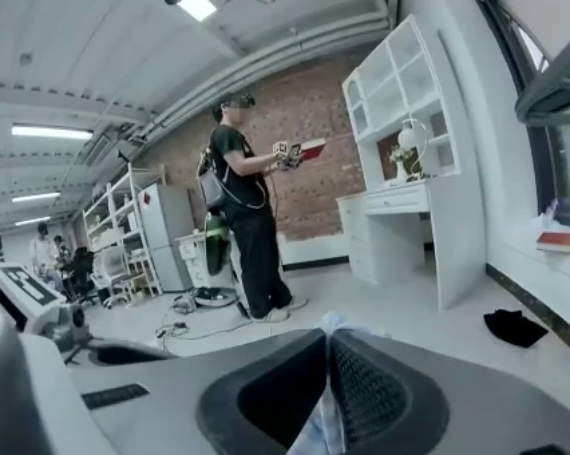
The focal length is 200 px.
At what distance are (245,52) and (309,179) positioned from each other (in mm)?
1875

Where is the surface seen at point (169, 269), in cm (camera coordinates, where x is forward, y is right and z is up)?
(280.0, -166.9, -58.5)

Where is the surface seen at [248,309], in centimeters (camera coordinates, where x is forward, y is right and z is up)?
(168.6, -32.9, -69.5)

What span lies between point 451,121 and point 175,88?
3.510 m

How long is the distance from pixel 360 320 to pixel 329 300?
15.99 inches

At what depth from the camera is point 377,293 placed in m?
1.330

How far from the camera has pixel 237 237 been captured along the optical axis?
136.9cm

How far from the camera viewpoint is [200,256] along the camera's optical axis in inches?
99.09

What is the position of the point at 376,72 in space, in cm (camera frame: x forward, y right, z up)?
(137.4, 71.8, 134.1)

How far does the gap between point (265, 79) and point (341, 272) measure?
8.371 feet

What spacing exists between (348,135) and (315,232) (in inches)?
46.21

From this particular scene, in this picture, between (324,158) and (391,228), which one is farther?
(324,158)

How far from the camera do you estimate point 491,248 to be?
890 millimetres

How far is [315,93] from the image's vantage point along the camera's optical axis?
2115mm

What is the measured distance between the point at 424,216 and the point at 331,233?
106.2cm

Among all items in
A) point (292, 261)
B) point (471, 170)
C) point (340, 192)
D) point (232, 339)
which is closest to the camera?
point (471, 170)

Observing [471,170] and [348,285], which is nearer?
[471,170]

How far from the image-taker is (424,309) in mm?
943

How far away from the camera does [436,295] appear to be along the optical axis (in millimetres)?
1023

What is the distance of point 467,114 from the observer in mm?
883

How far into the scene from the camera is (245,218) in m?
1.328

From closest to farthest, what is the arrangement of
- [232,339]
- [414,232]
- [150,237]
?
[232,339]
[414,232]
[150,237]

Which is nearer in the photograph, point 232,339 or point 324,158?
point 232,339
